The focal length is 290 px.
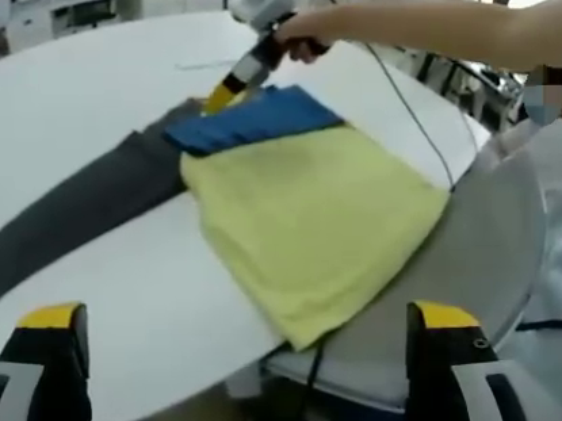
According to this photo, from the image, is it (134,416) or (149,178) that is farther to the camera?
(149,178)

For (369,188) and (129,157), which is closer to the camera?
(129,157)

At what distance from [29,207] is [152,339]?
24.6 cm

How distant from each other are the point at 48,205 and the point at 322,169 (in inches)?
15.39

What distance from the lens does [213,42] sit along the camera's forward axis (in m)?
0.741

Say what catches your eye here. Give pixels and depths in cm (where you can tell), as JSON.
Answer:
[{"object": "yellow shirt", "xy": [308, 206], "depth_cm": 36.8}, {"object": "black cable", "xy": [301, 409]}, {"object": "dark grey template", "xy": [71, 213], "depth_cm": 28.3}, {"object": "grey chair", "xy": [470, 260], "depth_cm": 36.1}, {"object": "blue sleeve", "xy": [253, 118], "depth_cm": 47.7}]

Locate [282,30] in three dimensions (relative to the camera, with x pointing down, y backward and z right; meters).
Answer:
(-0.216, -0.299, 0.007)

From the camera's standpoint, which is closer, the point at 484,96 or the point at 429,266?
the point at 429,266

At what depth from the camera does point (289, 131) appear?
0.467 m

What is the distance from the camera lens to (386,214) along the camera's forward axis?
15.31 inches

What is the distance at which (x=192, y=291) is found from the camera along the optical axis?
10.51 inches

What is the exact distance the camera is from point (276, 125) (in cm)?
47.4

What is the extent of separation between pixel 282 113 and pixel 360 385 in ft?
1.458

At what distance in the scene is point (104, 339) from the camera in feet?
0.692

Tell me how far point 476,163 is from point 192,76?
2.249 ft

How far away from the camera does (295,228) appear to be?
1.121 feet

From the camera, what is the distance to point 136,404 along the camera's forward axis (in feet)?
0.596

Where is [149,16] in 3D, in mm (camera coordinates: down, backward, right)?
(-1611, -1812, -1058)
